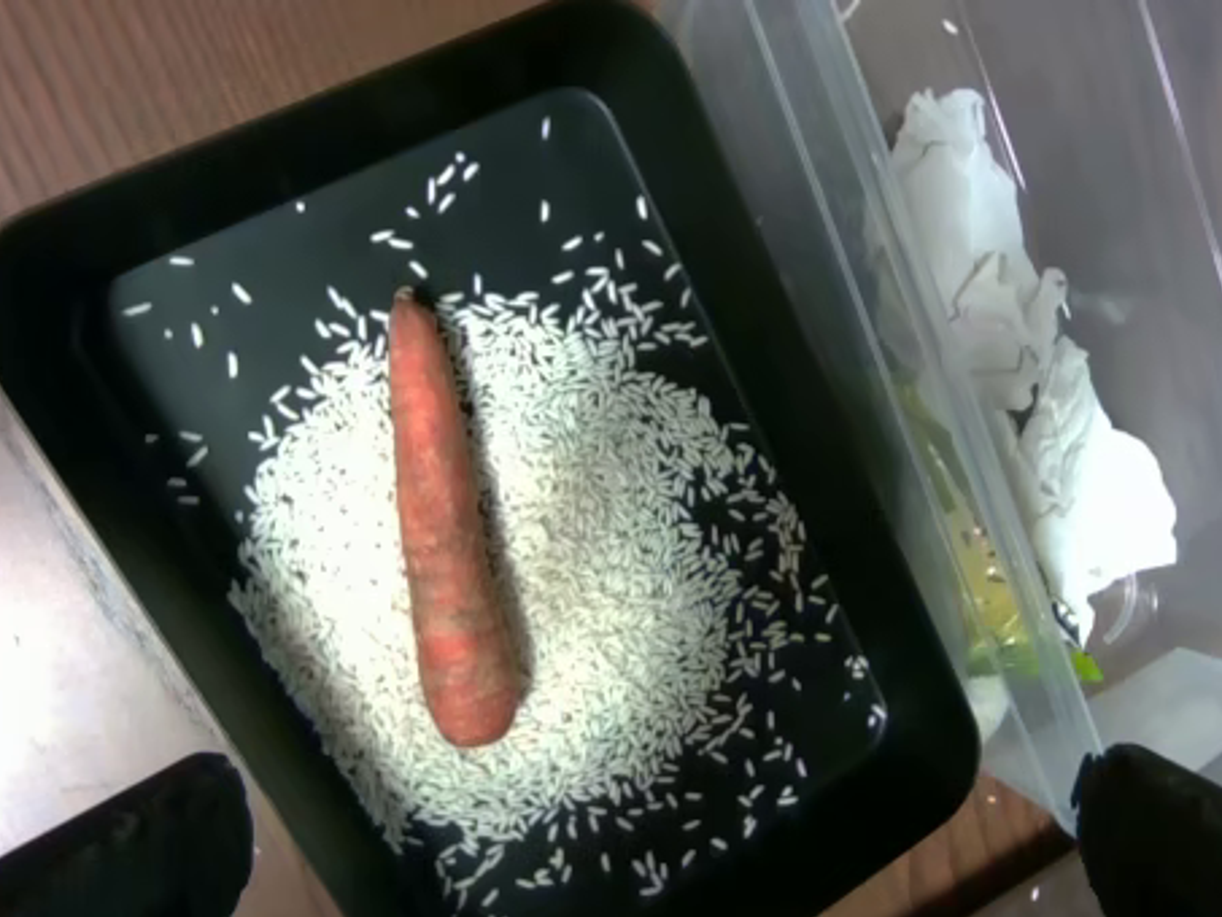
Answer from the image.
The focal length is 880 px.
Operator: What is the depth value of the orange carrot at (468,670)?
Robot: About 10 in from the camera.
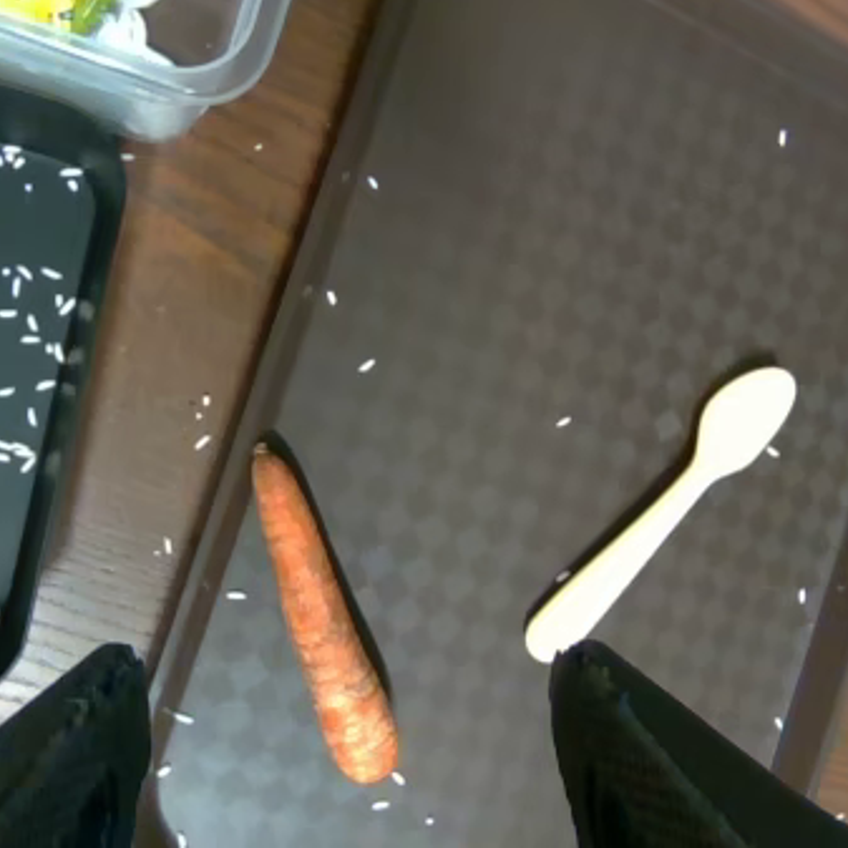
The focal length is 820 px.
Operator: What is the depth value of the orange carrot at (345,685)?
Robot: About 11 in from the camera.
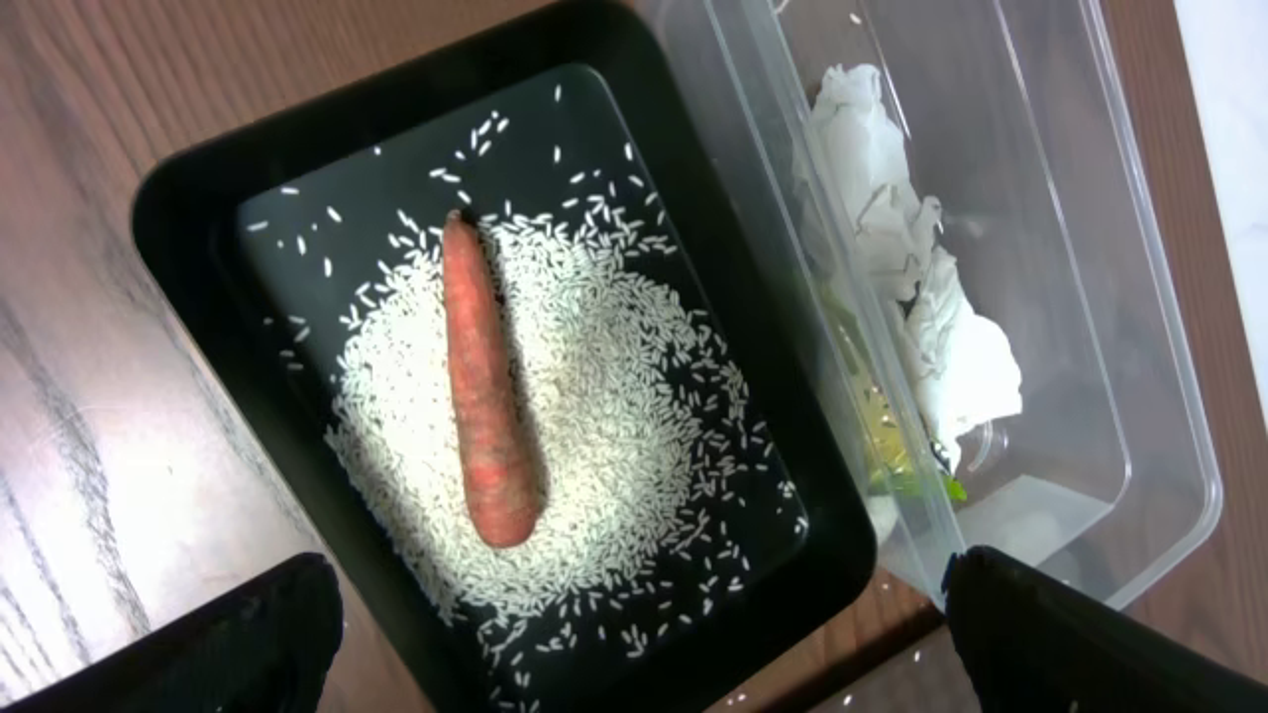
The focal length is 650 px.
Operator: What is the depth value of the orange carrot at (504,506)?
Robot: About 10 in from the camera.
